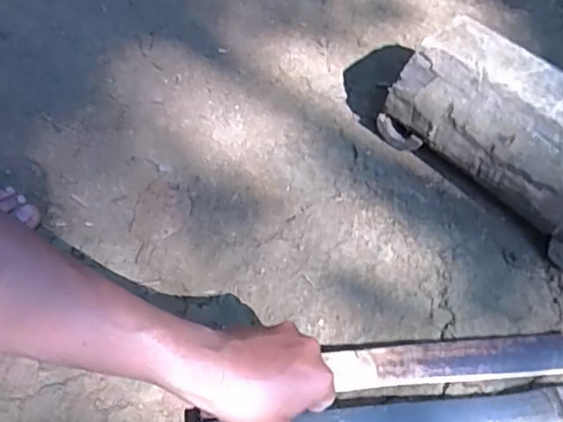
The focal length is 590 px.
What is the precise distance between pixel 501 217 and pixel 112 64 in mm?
521

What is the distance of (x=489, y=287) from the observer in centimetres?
59.3

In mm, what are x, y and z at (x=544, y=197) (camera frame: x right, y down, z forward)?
(256, -13, 577)

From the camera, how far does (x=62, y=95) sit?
2.458 feet

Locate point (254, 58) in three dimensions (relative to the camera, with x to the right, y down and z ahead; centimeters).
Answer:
(-3.7, -20.7, 80.4)

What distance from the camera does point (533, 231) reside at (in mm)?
626

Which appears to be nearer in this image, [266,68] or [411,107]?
[411,107]

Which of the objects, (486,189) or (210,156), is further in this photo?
(210,156)

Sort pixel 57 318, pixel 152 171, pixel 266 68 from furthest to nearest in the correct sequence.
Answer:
pixel 266 68
pixel 152 171
pixel 57 318

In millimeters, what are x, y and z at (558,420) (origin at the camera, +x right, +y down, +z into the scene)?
(240, 182, 507)

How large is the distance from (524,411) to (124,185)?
0.467 m

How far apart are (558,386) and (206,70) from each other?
55.6 centimetres

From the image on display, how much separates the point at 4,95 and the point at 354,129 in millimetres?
448

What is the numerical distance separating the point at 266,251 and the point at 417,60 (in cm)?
25.5

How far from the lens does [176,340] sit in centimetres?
38.6

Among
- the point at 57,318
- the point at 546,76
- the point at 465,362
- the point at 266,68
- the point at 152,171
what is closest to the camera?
the point at 57,318

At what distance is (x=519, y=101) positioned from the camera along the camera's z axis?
578mm

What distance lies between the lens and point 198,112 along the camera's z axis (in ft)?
2.422

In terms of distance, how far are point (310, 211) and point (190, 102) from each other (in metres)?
0.228

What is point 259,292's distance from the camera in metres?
0.591

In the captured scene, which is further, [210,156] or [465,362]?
[210,156]

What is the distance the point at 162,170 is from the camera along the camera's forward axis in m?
0.682

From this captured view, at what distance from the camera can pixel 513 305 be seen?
580 mm
